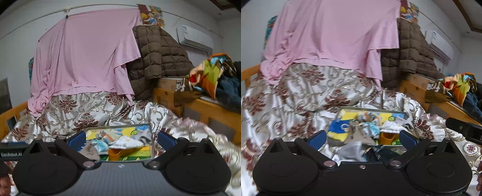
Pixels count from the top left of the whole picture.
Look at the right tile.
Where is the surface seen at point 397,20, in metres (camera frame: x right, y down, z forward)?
(0.297, -0.711, 0.739)

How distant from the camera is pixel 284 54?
732mm

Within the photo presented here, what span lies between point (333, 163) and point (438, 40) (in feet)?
6.331

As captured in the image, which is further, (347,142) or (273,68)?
(273,68)

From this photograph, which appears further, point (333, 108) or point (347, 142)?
point (333, 108)

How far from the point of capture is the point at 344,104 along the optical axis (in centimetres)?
62.9

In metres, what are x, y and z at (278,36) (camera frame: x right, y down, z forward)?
(-0.786, -0.627, 0.689)

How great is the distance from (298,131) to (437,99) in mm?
699

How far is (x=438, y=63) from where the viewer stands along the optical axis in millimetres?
1631

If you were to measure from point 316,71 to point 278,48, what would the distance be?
22.40 inches

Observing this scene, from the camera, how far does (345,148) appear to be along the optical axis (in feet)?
1.001

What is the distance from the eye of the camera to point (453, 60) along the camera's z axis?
5.833ft

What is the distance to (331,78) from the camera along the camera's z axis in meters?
0.702

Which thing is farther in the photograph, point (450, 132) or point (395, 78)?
point (395, 78)

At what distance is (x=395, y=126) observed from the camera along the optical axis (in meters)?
0.407

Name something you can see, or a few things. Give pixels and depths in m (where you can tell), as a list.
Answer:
- white sock (391,125): 0.412 m
- light blue cloth (370,129): 0.406 m
- striped sock (369,117): 0.472 m
- shallow metal tray (376,110)
- grey pouch (358,135): 0.360 m
- orange cup (386,138): 0.406 m

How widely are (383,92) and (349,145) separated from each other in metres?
0.584

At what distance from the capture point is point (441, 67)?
1.693m
